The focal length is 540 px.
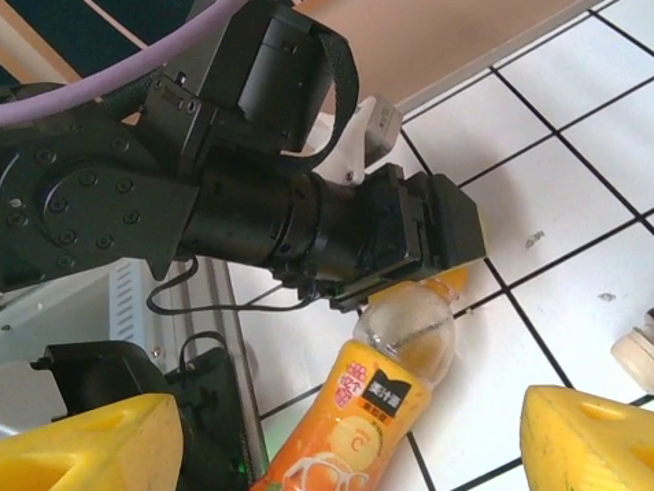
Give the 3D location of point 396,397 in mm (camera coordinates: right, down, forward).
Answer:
(40, 85, 310)

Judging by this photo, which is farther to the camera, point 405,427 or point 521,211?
point 521,211

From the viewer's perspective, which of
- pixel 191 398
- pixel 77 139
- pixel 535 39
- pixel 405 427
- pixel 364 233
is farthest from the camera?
pixel 535 39

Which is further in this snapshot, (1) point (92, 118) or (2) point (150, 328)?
(2) point (150, 328)

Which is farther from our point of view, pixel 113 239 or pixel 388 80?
pixel 388 80

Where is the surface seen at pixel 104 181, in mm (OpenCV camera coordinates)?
(-80, -23, 196)

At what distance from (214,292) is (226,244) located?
242 millimetres

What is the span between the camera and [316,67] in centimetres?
23.3

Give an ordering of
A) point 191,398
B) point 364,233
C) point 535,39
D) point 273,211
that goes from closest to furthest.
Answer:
point 273,211
point 364,233
point 191,398
point 535,39

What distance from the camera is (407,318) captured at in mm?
337

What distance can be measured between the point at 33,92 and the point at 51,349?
0.145m

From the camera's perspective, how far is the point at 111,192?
199mm

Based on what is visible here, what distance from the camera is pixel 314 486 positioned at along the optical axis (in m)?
0.296

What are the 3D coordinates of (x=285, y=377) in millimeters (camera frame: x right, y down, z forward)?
(-30, 98, 409)

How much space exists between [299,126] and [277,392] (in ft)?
0.754

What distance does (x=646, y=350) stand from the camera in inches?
11.33

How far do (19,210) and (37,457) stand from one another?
0.456 ft

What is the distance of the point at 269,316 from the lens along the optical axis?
44.7 cm

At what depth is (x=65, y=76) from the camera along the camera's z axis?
467mm

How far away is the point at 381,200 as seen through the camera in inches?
11.47

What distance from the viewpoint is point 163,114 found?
22.4 cm

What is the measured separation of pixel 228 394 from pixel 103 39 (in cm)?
31.2

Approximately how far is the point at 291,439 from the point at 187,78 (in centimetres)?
20.8
